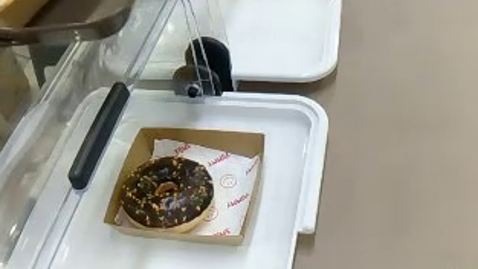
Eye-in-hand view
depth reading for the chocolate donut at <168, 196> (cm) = 54
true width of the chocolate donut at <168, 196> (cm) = 9
